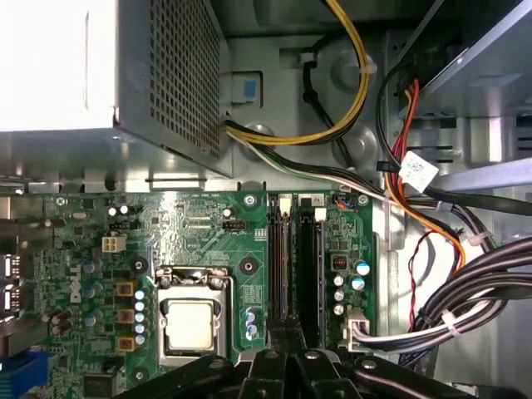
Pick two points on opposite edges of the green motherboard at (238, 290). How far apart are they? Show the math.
Real size ≈ 23.3 cm
Edge pixels: (32, 297), (373, 287)
Size in pixels = √((373 - 32)² + (297 - 287)²) = 341 px
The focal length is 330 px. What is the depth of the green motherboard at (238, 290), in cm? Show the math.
Depth = focal length · real size / size in pixels = 330 · 23.3 / 341 = 22.5 cm
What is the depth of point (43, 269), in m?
0.228
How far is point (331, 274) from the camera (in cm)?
20.5
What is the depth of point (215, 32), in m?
0.181
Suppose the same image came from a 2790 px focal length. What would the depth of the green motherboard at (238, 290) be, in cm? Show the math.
Depth = focal length · real size / size in pixels = 2790 · 23.3 / 341 = 190.6 cm
